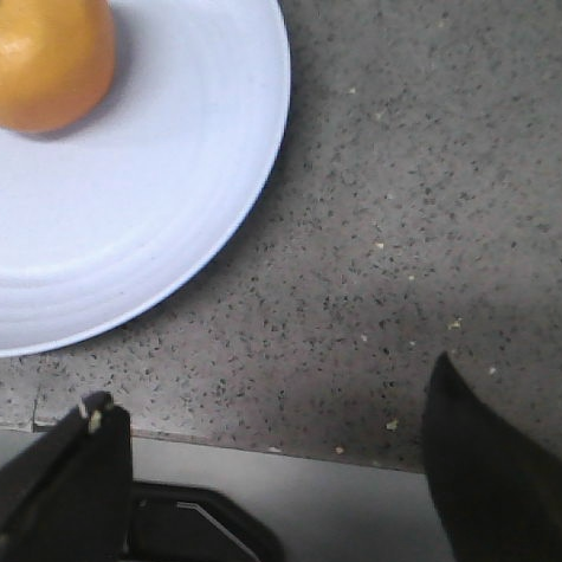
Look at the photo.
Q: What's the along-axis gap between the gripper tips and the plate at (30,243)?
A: approx. 14.2 centimetres
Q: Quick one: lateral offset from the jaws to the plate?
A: left 10.4 centimetres
